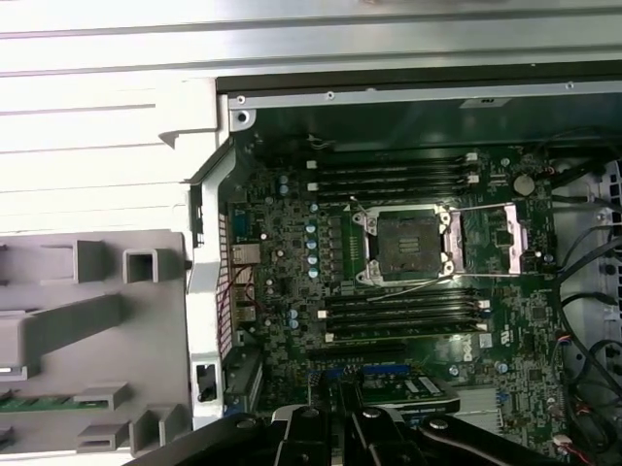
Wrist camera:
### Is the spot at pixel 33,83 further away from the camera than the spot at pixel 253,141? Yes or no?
Yes

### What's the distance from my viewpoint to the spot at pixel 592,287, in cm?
38.0 centimeters

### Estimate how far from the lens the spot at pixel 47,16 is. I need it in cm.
38.1 centimeters

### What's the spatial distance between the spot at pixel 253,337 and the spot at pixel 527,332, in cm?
25.9 centimeters

